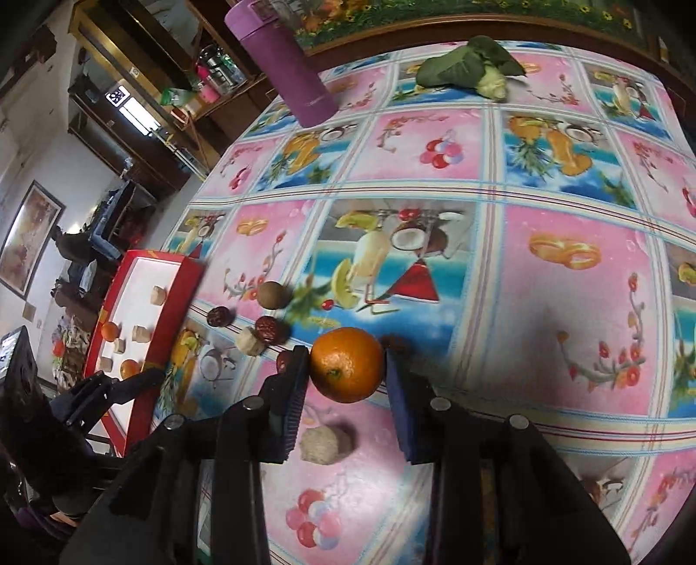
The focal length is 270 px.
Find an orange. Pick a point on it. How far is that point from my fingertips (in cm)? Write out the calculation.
Where the fingertips would meet: pixel (347, 360), depth ≈ 12.9 cm
Orange: pixel (346, 360), depth ≈ 10.9 cm
Forward = object depth - fingertip depth = 10.9 - 12.9 = -2.0 cm
Right of the fingertips ≈ 0.0 cm
Down from the fingertips ≈ -0.6 cm
Straight-line distance = √(forward² + right² + down²) = √((-2.0)² + 0.0² + (-0.6)²) = 2.1 cm
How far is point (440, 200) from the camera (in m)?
0.185
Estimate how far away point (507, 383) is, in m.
0.116
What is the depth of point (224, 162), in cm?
40.7
